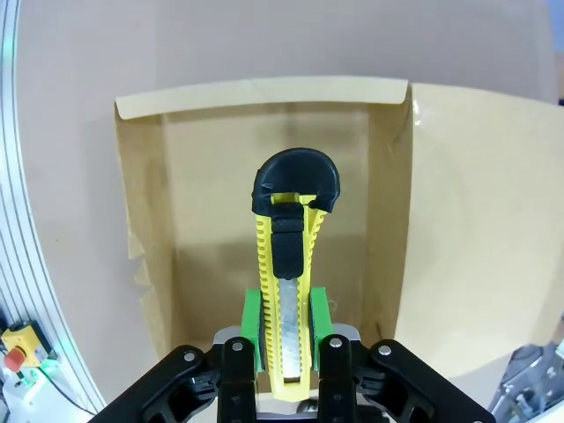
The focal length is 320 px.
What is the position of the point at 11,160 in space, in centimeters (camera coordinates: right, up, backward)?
(-43.7, 9.2, -37.5)

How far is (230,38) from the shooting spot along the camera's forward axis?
236 mm

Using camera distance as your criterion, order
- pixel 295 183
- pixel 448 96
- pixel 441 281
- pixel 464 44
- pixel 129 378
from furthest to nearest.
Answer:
1. pixel 129 378
2. pixel 464 44
3. pixel 441 281
4. pixel 448 96
5. pixel 295 183

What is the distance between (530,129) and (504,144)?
0.030 m

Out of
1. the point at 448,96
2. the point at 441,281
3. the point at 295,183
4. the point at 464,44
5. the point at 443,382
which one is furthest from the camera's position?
the point at 464,44

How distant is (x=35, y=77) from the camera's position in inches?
9.07

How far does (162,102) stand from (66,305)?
28.4 cm

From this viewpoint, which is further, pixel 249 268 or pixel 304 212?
pixel 249 268

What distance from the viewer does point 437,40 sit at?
0.785 feet

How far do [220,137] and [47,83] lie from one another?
194mm

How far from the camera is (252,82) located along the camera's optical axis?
6.66 inches

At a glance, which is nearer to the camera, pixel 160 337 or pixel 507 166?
pixel 507 166

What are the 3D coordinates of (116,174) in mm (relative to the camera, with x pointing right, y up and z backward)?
(-153, 40, -266)

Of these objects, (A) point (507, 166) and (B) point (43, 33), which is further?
(B) point (43, 33)

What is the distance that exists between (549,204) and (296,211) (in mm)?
222

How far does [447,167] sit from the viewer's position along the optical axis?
0.186 metres

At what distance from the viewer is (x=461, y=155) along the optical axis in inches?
7.21

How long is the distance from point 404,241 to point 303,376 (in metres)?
0.114

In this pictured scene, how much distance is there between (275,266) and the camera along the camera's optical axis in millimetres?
130

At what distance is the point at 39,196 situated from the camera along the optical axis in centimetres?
26.6

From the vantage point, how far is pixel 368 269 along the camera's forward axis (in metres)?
0.287

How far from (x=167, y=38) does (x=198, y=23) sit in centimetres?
3.0

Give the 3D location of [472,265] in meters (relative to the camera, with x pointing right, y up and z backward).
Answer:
(0.141, -0.035, -0.207)
